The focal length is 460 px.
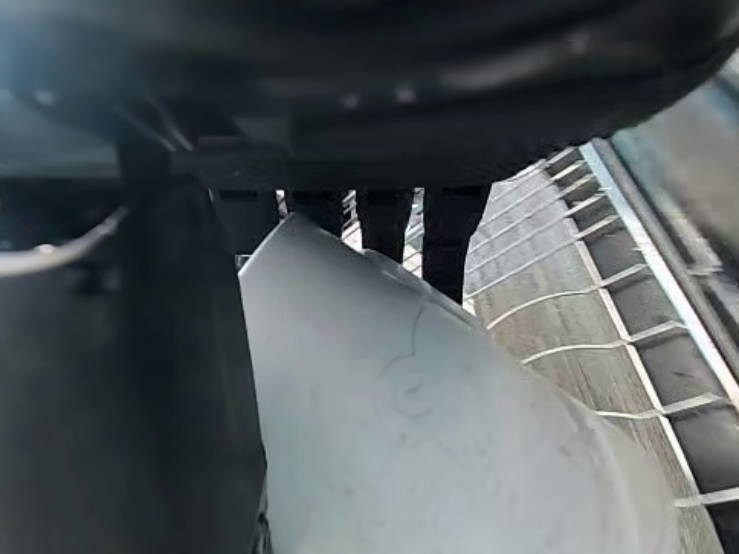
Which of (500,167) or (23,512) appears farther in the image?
(500,167)

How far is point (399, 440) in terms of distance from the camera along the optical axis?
0.077 metres

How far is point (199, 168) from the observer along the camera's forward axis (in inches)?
2.41

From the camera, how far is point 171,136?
0.169 feet

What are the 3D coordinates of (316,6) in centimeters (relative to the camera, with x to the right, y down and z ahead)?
(-0.5, -2.3, 4.1)

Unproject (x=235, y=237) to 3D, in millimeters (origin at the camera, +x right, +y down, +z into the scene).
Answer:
(-34, -10, 118)

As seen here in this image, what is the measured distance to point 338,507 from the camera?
0.075 m

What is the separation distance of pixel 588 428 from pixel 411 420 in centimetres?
4.2

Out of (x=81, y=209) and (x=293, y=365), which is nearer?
(x=81, y=209)

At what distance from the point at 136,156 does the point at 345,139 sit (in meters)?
0.023

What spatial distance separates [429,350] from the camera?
8.5cm

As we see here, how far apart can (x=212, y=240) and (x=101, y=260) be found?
1.5 centimetres

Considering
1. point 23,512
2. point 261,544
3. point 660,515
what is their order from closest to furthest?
point 23,512
point 261,544
point 660,515

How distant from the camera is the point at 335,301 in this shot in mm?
83

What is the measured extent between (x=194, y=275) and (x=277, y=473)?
4.1 centimetres

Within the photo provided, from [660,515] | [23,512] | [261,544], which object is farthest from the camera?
[660,515]

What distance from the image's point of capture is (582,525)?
85 millimetres

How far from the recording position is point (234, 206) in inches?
4.53

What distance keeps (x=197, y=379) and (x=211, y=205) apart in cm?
2.4

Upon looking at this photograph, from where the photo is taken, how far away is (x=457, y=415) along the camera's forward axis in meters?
0.081

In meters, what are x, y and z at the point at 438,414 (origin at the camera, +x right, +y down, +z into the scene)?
(0.012, 0.024, 0.080)

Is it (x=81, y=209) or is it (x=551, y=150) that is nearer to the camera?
(x=81, y=209)
